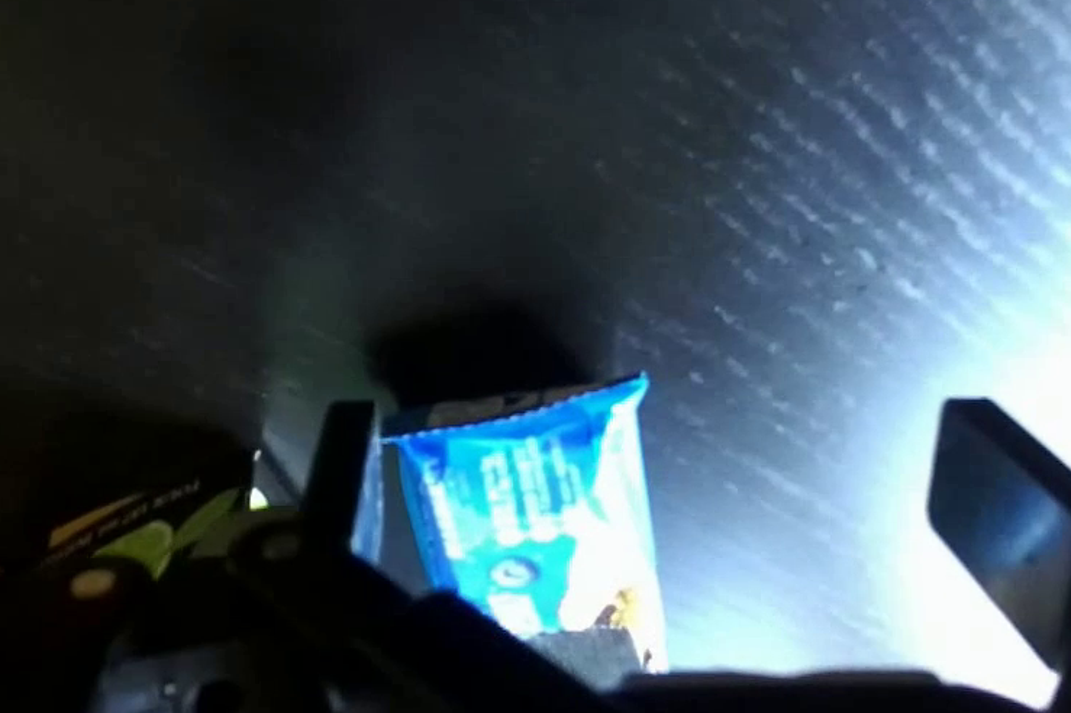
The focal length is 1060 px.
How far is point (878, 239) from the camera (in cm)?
18.0
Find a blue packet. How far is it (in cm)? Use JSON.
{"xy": [521, 463], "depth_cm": 18.3}
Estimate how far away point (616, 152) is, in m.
0.168
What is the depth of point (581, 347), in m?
0.189
